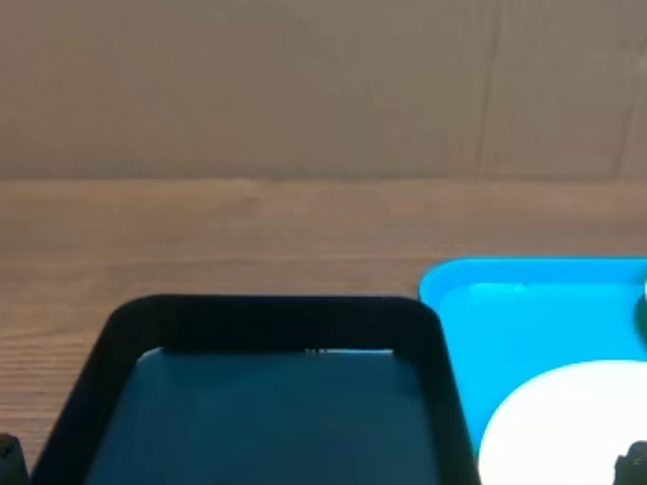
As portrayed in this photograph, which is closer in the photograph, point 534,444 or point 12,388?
point 534,444

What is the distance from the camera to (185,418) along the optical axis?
322mm

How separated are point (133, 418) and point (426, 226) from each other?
0.993 ft

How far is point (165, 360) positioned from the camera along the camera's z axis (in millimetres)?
361

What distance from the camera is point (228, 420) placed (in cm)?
32.2

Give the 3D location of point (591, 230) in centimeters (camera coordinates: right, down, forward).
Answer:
(23.4, -1.1, 52.7)

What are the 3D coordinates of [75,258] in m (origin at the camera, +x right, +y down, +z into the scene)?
(-0.198, 0.013, 0.482)

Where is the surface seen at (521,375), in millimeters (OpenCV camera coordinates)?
(117, 79, 357)

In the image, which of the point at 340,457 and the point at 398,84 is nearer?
the point at 340,457

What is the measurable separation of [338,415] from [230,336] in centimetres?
8.3

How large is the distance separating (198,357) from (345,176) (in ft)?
1.059

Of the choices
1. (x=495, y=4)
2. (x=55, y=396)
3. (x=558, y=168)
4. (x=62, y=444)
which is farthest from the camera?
(x=558, y=168)

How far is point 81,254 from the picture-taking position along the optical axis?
1.592ft

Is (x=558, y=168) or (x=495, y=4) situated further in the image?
(x=558, y=168)

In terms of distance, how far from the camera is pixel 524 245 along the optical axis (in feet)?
1.650

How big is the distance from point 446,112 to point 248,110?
0.644 ft

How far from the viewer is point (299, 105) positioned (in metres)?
0.604

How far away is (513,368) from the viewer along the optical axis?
1.193 ft

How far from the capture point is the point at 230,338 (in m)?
0.364

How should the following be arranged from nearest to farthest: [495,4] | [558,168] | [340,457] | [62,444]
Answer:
[62,444], [340,457], [495,4], [558,168]

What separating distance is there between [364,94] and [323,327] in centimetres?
31.0

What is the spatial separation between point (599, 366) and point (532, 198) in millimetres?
283

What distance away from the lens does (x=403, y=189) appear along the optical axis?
599 millimetres
